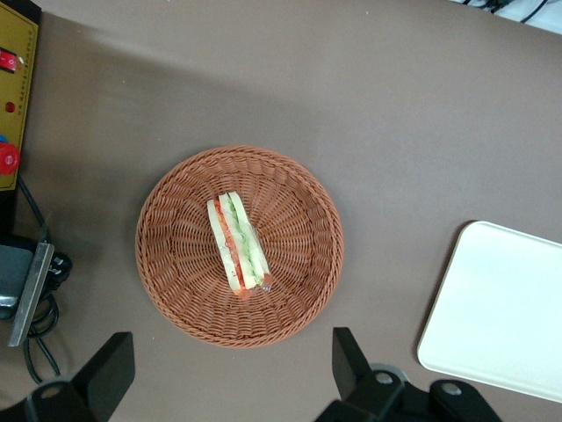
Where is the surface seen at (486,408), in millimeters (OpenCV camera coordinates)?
(55, 52, 91)

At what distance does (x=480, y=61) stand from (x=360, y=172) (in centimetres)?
24.7

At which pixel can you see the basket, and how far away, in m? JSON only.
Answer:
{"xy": [240, 246], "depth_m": 0.437}

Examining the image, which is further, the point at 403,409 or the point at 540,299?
the point at 540,299

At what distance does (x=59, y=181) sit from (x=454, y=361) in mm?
703

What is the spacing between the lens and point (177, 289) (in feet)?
1.688

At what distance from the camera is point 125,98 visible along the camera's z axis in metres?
0.497

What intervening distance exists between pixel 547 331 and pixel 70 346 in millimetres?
799

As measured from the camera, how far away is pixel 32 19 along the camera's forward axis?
45.8 cm

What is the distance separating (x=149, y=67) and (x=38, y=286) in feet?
1.116

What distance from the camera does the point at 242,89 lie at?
50.4 centimetres

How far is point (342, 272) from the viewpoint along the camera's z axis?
0.552 metres

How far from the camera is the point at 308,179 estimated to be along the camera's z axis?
47.0 cm

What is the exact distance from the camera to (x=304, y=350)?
56.7 centimetres

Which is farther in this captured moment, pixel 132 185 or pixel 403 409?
pixel 132 185

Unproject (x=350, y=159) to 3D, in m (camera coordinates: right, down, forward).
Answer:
(0.104, -0.087, 0.527)

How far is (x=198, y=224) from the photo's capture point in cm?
51.2
